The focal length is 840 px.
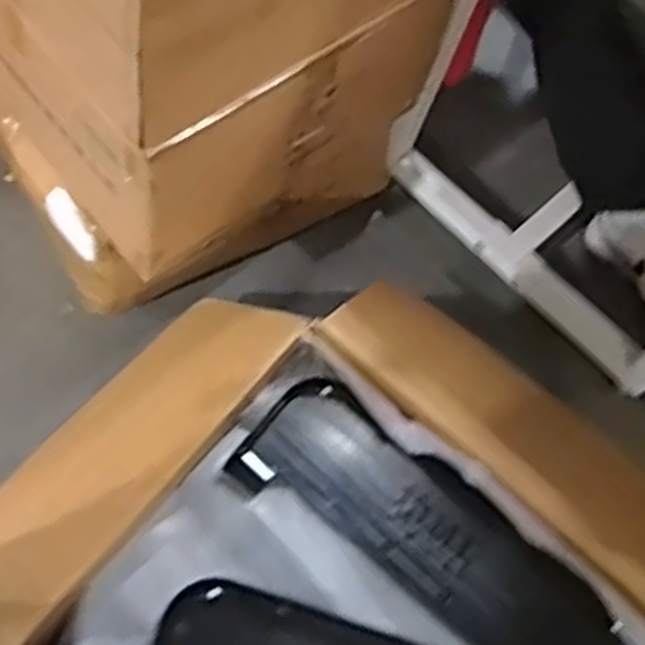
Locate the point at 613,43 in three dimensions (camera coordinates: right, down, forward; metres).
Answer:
(0.533, -0.520, 1.568)

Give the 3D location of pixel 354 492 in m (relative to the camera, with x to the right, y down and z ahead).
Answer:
(0.033, 0.203, 1.107)

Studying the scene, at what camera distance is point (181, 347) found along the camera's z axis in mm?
1175

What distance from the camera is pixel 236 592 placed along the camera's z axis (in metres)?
1.01

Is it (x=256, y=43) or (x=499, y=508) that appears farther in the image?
(x=499, y=508)

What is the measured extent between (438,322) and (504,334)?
0.31m

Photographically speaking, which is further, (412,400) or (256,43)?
(412,400)

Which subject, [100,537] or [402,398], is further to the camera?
[402,398]

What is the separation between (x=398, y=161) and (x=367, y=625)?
76.2cm

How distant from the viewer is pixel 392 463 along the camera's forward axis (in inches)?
44.19

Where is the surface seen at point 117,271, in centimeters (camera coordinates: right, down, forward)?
(-31.2, -7.7, 124.9)

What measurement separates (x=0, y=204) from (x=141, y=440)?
58.2 centimetres

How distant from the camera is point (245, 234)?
4.459ft

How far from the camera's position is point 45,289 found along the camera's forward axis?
1.36m

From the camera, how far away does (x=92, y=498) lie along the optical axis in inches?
40.72

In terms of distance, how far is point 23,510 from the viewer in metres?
1.06

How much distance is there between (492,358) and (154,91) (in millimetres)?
609

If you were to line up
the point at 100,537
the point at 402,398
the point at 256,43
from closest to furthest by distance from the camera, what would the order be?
the point at 256,43
the point at 100,537
the point at 402,398

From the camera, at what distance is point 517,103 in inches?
65.94

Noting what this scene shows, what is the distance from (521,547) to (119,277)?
0.65 meters

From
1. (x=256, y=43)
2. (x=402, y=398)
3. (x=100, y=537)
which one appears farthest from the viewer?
(x=402, y=398)

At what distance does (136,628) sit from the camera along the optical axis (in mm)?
987

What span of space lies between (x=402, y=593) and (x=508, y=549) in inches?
5.47
